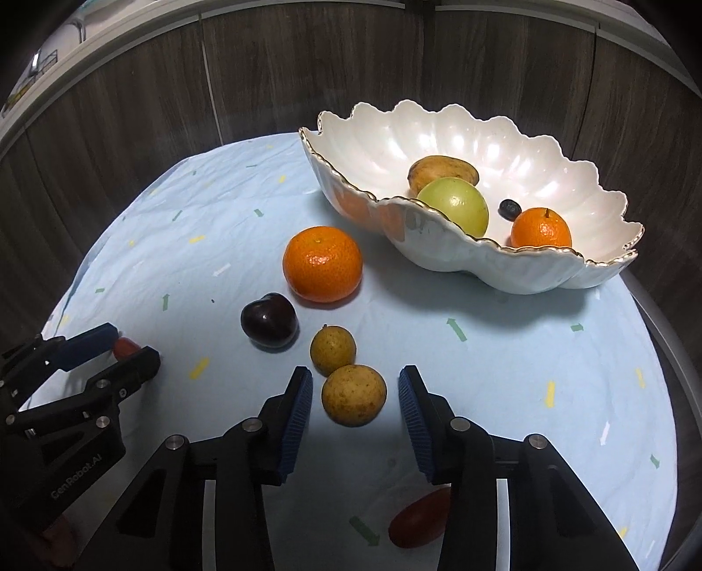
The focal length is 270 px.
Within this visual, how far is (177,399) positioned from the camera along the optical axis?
117 mm

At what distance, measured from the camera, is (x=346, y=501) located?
9.0cm

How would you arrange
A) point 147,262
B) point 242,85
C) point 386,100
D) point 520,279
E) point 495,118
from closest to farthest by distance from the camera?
point 520,279, point 147,262, point 495,118, point 242,85, point 386,100

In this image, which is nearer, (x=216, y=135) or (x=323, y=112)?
(x=323, y=112)

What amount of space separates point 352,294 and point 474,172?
156 millimetres

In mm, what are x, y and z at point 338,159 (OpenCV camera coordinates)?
(-13, -119, 203)

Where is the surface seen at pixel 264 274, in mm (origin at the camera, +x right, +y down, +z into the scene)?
(-60, -19, 173)

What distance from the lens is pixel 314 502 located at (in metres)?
0.090

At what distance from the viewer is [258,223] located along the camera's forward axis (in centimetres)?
20.9

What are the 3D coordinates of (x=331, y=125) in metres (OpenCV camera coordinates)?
(-0.020, -0.158, 0.205)

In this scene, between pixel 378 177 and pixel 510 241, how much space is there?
0.132 meters

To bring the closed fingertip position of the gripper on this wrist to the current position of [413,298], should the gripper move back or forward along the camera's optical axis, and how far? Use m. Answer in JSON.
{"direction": "forward", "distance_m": 0.028}

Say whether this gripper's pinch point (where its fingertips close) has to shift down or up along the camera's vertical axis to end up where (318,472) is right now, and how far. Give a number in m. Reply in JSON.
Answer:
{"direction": "down", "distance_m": 0.036}

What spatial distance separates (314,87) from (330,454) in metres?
0.559

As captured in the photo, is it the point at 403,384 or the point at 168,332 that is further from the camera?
the point at 168,332

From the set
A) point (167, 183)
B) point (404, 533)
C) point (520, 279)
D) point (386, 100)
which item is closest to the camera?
point (404, 533)

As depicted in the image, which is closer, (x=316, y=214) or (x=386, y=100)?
(x=316, y=214)

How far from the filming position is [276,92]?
1.214ft

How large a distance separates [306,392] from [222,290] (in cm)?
9.9

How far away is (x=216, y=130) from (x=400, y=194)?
1.301 feet

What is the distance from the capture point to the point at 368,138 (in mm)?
241

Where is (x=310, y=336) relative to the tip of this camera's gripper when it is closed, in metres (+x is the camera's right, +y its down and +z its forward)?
(-0.025, -0.018, 0.013)

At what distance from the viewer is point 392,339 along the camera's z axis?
14.0cm

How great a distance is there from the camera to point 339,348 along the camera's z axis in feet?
0.387

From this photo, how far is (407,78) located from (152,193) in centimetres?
55.1

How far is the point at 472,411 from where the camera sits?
0.368ft

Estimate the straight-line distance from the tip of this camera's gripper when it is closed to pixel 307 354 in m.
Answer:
0.028
